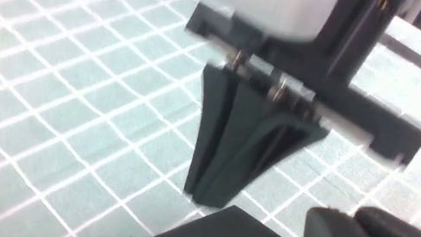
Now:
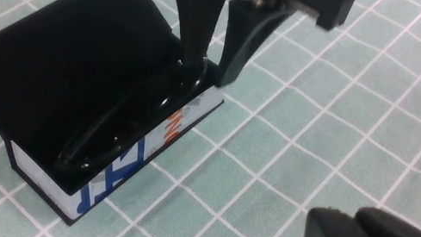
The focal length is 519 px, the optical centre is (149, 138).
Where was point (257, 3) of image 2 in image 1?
moved
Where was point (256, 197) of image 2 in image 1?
out of view
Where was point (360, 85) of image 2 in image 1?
out of view
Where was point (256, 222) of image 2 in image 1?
out of view
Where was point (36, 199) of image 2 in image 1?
out of view
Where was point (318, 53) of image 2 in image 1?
hidden
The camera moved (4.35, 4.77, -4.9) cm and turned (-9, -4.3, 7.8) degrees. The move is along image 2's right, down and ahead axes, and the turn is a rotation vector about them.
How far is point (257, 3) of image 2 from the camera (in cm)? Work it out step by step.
Same point in image 1: it moved, so can't triangulate
Depth ≈ 30.3 cm
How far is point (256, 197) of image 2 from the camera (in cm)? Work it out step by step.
Same point in image 1: out of view, so can't triangulate
Depth ≈ 38.3 cm
